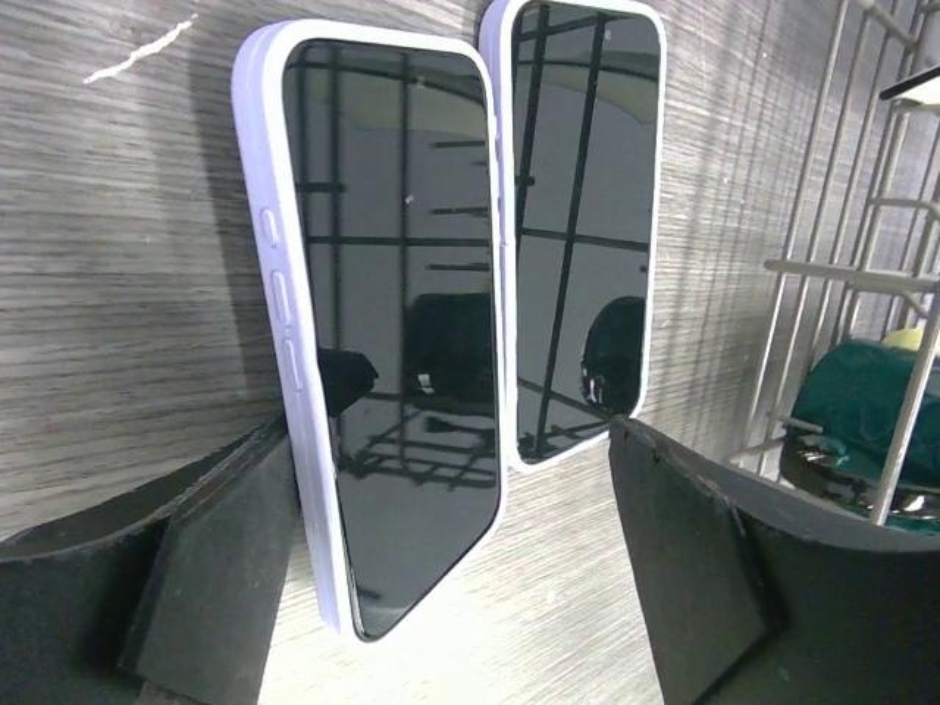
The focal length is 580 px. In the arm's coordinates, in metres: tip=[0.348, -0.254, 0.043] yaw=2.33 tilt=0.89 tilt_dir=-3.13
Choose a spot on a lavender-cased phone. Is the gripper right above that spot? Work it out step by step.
Lavender-cased phone: pixel (389, 338)
Where the gripper would land: (434, 415)
Error right in the picture ≈ -0.013 m
Error up in the picture ≈ 0.024 m
Picture right, in the arm's axes = (cos(yaw), sin(yaw)) = (cos(2.33), sin(2.33)) = (-0.688, 0.725)
Picture up, in the arm's axes = (-sin(yaw), cos(yaw)) = (-0.725, -0.688)
Move = error right × picture right + error up × picture up = -0.013 × (-0.688, 0.725) + 0.024 × (-0.725, -0.688) = (-0.008, -0.026) m
Goal = tip + move = (0.348, -0.254) + (-0.008, -0.026) = (0.340, -0.280) m
Length of the move = √((-0.008)² + (-0.026)²) = 0.027 m
Lined up (within 0.02 m)? 0.027 ≥ 0.02, so no
